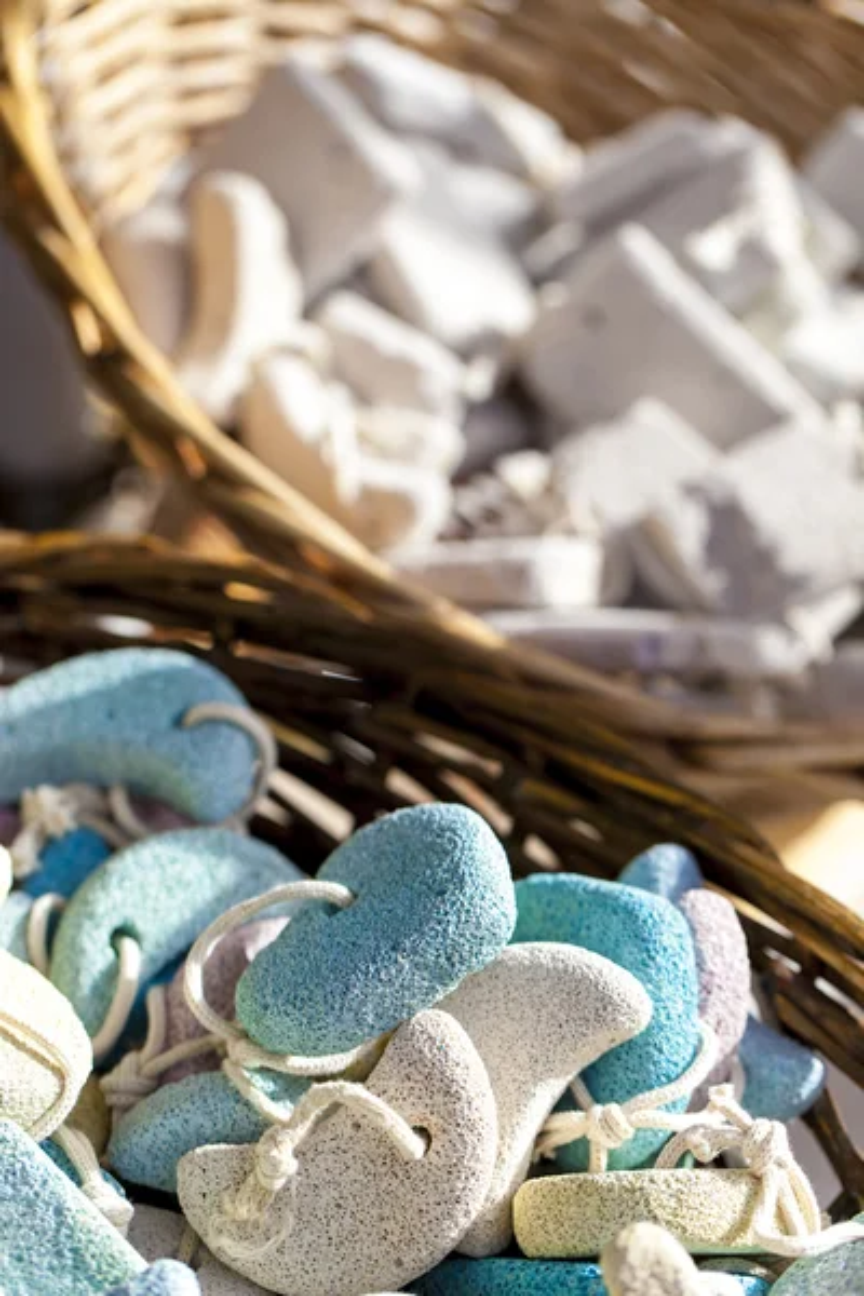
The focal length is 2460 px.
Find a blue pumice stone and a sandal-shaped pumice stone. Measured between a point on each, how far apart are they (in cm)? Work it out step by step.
Blue pumice stone: at (383, 934), depth ~ 57.3 cm
Sandal-shaped pumice stone: at (538, 1050), depth ~ 57.9 cm
Offset across the image ~ 4.6 cm
Depth offset = 57.9 - 57.3 = 0.6 cm
Distance = sqrt(offset across the image**2 + depth offset**2) = sqrt(4.6**2 + 0.6**2) = 4.6 cm
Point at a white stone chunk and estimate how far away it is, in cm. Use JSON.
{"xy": [659, 642], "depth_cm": 90.4}
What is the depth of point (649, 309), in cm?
103.5
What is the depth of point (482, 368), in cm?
109.2
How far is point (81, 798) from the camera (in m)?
0.690
